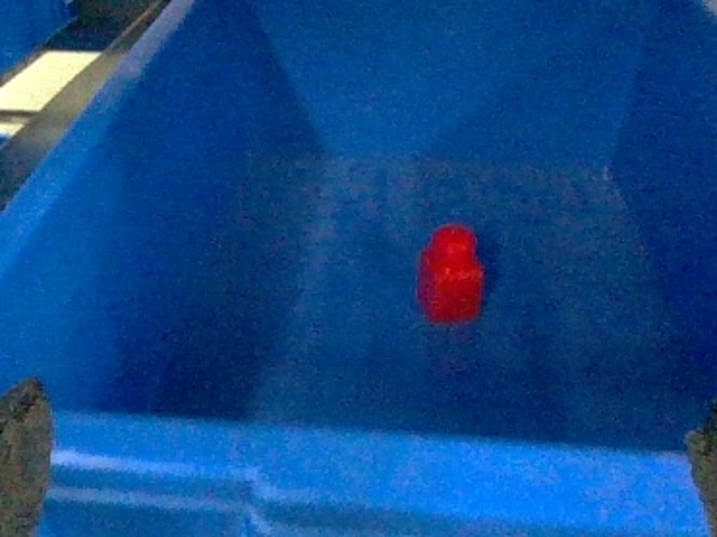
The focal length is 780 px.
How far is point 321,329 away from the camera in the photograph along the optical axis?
49.5 centimetres

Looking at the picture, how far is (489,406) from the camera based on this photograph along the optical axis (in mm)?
448

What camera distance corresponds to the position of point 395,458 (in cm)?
19.7

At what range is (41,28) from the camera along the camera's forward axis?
0.958 m

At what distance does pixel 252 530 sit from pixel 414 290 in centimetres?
33.0

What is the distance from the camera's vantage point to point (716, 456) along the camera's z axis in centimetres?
10.0

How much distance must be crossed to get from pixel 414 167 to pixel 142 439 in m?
0.491

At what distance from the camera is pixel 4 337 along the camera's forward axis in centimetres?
25.8

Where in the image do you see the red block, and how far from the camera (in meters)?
(453, 273), 0.478 meters

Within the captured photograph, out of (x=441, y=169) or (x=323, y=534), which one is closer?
(x=323, y=534)

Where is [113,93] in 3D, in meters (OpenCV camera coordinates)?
(-0.123, -0.087, 0.375)

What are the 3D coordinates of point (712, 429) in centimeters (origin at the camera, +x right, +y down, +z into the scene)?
(4.4, 2.0, 10.1)

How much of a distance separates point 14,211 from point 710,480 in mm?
260

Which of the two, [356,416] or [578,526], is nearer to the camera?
[578,526]

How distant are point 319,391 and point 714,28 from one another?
0.327 metres

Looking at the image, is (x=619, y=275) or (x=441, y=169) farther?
(x=441, y=169)

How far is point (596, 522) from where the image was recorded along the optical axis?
185 millimetres

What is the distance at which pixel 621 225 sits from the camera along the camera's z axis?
601mm
